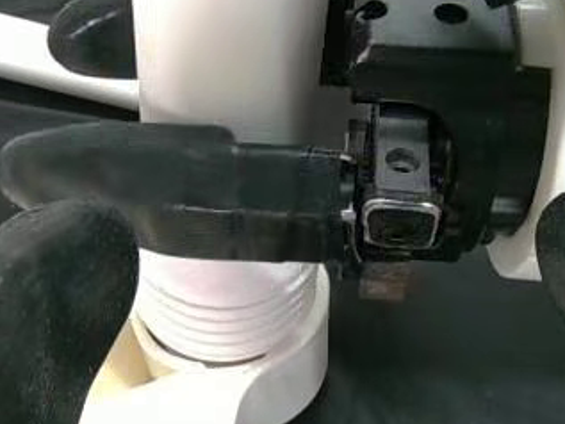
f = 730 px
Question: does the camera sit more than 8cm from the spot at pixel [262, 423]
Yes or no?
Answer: Yes

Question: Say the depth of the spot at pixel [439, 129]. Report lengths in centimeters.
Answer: 12.9cm

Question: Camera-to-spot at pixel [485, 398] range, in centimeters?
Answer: 20.4cm

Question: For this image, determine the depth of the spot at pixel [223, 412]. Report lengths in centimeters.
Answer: 18.2cm

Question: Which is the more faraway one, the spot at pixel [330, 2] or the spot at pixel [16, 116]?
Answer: The spot at pixel [16, 116]

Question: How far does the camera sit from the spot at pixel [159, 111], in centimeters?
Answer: 14.2cm

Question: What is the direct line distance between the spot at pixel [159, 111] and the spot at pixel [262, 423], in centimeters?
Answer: 9.4cm

